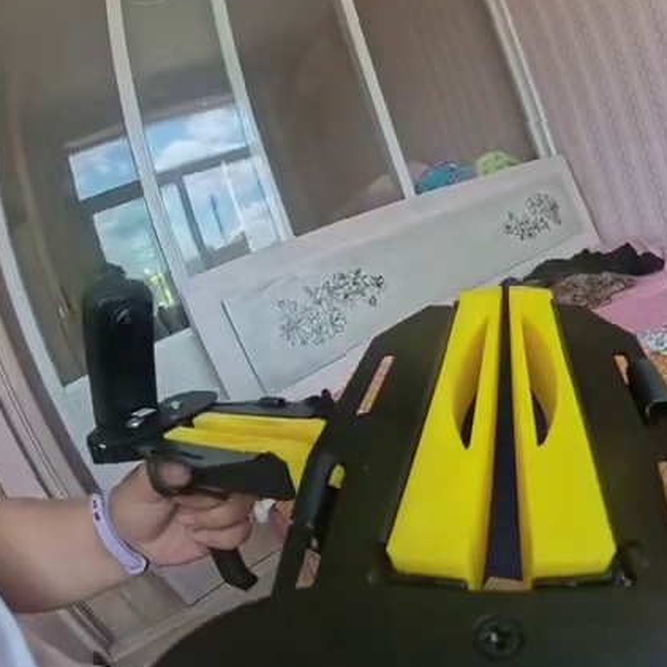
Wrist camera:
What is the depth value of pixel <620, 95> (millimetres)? 1567 millimetres
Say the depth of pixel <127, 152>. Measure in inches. 57.3 inches
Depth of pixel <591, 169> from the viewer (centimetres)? 189.9 centimetres
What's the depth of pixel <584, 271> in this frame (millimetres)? 1460 millimetres
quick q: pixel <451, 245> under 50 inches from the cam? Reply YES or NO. NO
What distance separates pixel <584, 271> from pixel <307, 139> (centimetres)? 120.3 centimetres
